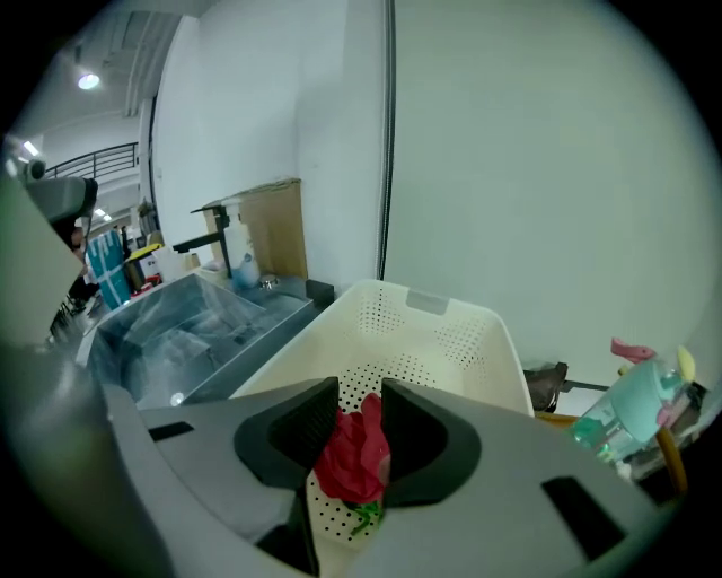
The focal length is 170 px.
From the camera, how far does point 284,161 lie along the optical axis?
1.030 ft

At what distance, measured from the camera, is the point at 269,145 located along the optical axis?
309 millimetres

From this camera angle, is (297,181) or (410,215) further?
(410,215)

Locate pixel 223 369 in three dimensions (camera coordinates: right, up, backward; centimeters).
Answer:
(-15.4, -8.6, -15.1)

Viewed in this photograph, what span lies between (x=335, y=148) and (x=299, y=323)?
0.995 ft

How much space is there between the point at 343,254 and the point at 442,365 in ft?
0.99

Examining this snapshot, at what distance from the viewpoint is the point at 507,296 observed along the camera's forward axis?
0.40 m

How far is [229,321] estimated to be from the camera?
222 millimetres

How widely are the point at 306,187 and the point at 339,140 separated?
4.26 inches

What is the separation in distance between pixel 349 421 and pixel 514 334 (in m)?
0.56

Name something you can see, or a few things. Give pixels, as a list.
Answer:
- red towel (354,454)

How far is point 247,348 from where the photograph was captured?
0.18 metres

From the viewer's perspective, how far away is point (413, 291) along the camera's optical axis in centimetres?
29.3

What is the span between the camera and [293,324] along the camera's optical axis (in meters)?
0.25

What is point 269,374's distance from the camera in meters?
0.14

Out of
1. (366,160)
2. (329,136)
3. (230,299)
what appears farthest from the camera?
(366,160)

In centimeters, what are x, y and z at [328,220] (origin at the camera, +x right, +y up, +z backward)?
(-6.3, 13.8, -30.9)
